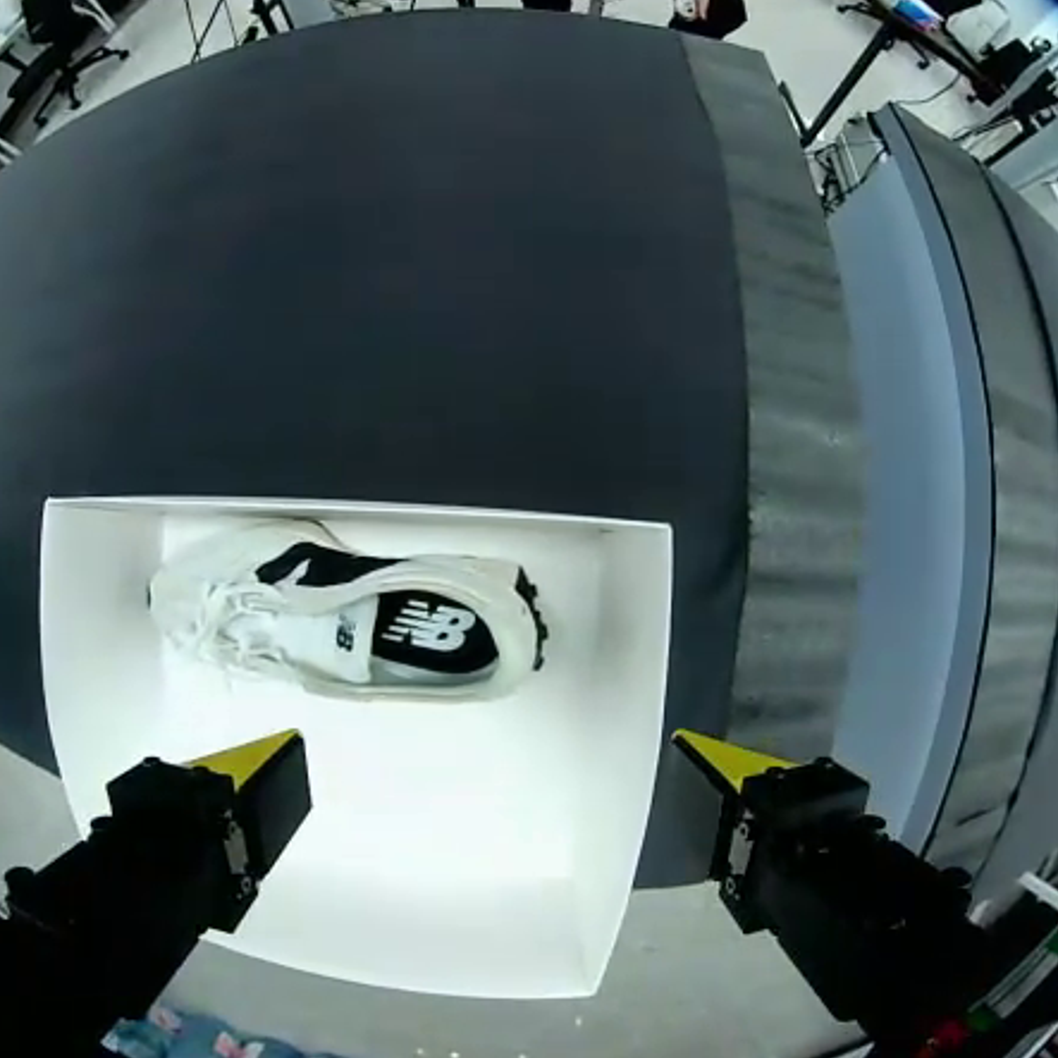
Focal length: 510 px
In this shot, the vertical image direction of the shoe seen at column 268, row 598 with respect to the white shoebox is up.
The shoe lies, in relation to the white shoebox, on the left side of it in the image.
